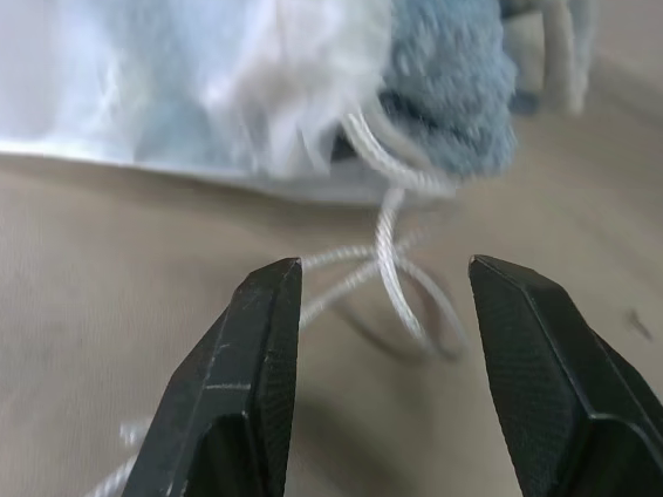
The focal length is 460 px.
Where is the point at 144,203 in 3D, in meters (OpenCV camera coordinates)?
(-0.050, -0.012, 0.124)

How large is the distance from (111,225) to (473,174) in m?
0.090

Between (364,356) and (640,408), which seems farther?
(364,356)

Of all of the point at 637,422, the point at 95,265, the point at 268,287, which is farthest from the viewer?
the point at 95,265

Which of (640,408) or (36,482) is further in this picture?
(36,482)

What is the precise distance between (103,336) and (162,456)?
57 millimetres

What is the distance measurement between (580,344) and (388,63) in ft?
0.178

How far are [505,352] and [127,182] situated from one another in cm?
10.2

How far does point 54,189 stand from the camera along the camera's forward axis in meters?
0.122

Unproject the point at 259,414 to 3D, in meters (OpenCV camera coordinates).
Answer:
(-0.010, 0.022, 0.062)

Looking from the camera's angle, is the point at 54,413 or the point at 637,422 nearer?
the point at 637,422

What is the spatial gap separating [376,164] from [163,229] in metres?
0.062

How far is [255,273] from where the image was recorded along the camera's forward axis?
9.2cm

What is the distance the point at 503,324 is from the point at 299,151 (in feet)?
0.172

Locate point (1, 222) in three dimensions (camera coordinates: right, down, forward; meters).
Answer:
(-0.083, -0.007, 0.117)

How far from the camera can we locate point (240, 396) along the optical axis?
62 millimetres

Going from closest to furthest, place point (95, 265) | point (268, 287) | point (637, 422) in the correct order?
point (637, 422), point (268, 287), point (95, 265)

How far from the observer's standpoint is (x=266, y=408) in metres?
0.065

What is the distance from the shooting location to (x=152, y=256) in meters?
0.117

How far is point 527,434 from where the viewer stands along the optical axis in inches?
2.84

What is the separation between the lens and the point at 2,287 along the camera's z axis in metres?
0.109

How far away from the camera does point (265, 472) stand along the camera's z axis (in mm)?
65

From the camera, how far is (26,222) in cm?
11.8
